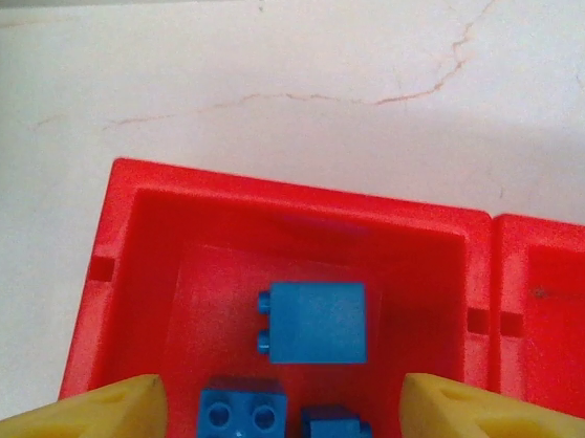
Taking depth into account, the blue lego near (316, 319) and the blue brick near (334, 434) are 4 cm apart.
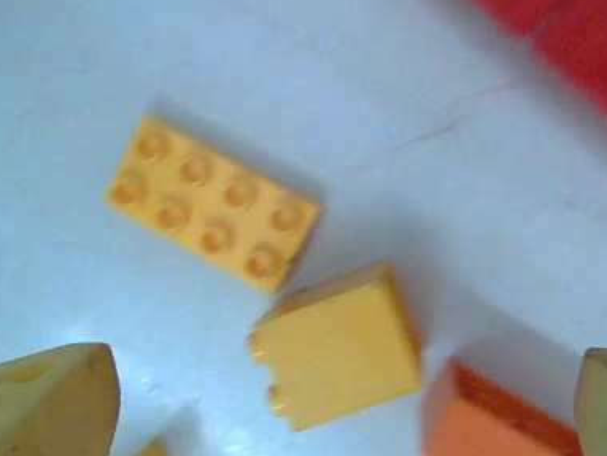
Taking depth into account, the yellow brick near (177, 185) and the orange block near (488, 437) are 12 cm apart.
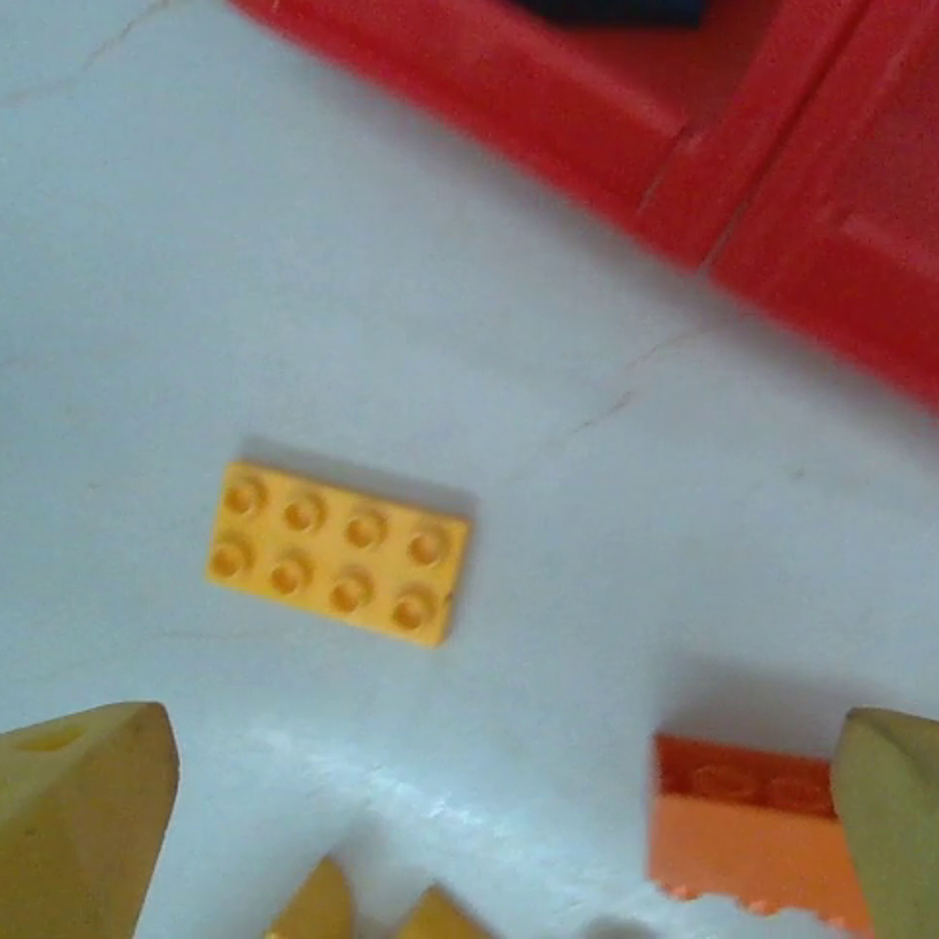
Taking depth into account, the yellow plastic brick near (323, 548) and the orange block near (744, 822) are 11 cm apart.
